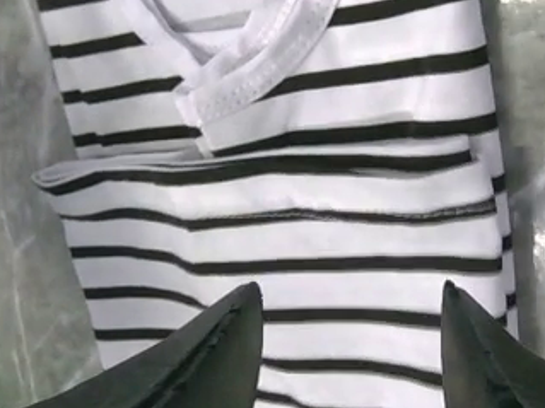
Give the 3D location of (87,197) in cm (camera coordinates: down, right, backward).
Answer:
(-0.3, -7.6, -29.5)

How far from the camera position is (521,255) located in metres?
0.195

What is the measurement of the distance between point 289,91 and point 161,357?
0.133 meters

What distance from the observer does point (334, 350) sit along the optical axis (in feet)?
0.758

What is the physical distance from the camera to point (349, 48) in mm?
205

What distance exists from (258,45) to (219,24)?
2.2 centimetres

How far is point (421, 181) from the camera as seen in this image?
193 mm

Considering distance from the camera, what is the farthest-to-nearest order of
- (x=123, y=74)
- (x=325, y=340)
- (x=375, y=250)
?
(x=123, y=74) → (x=325, y=340) → (x=375, y=250)

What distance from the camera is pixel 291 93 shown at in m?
0.221

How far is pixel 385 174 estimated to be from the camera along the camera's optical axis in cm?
19.9

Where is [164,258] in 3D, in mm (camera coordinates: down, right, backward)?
(22, -42, -274)

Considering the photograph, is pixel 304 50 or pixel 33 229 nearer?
pixel 304 50

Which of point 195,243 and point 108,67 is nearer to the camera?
point 195,243

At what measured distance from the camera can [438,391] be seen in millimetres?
207

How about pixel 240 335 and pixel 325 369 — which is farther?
pixel 325 369

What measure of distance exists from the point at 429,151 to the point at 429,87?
1.8 cm

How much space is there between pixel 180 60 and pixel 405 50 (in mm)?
98

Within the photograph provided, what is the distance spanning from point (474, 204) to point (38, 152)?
22.9cm

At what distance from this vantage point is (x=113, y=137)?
0.295 meters

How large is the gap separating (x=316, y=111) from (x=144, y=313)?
13.1 centimetres

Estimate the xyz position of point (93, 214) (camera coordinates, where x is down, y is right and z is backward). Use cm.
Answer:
(0.4, -7.5, -29.7)

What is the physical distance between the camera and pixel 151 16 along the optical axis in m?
0.261

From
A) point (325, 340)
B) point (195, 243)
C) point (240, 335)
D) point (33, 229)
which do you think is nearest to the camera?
point (240, 335)
